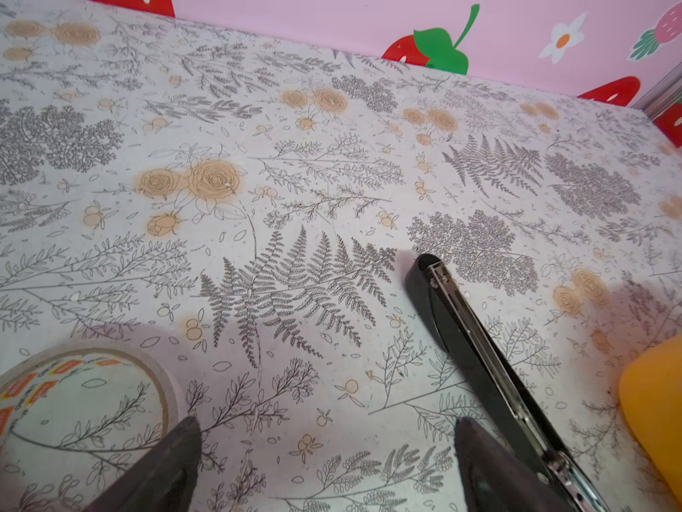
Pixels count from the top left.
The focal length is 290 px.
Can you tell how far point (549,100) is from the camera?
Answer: 49.0cm
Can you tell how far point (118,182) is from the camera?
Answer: 21.8cm
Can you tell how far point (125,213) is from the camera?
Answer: 20.6cm
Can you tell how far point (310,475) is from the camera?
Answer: 15.7cm
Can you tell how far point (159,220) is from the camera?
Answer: 21.1cm
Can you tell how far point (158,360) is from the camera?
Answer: 16.6cm
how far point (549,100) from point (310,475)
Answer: 60.0cm
